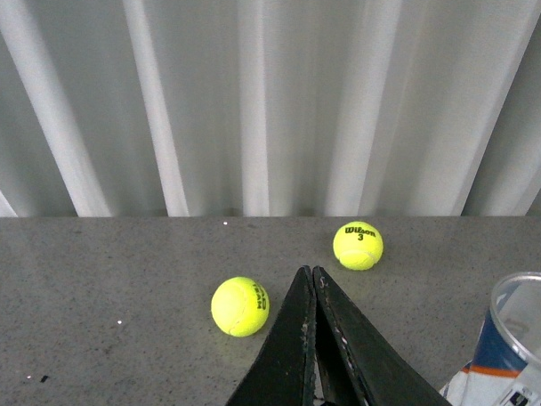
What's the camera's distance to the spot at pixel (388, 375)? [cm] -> approx. 6.2 cm
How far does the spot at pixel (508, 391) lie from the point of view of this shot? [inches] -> approx. 7.5 in
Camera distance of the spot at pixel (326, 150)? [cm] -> approx. 57.5 cm
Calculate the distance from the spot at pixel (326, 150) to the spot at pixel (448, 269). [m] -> approx. 0.262 m
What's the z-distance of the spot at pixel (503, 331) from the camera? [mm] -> approx. 190 mm
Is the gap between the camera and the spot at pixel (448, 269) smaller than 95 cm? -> yes
